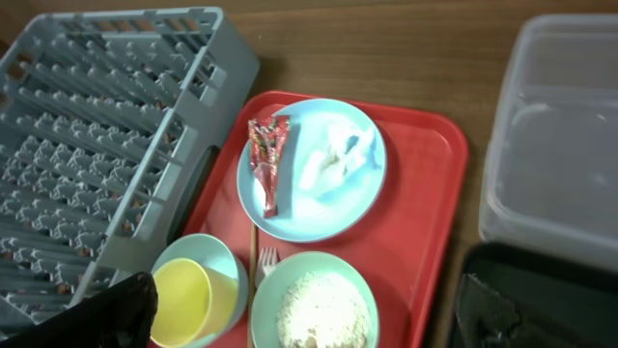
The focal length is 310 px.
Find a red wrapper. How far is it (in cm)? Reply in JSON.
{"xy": [268, 130], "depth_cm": 41.0}
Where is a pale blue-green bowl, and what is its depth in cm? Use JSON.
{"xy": [312, 261], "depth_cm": 31.2}
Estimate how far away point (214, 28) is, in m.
0.406
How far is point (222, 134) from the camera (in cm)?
44.5
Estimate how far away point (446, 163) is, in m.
0.343
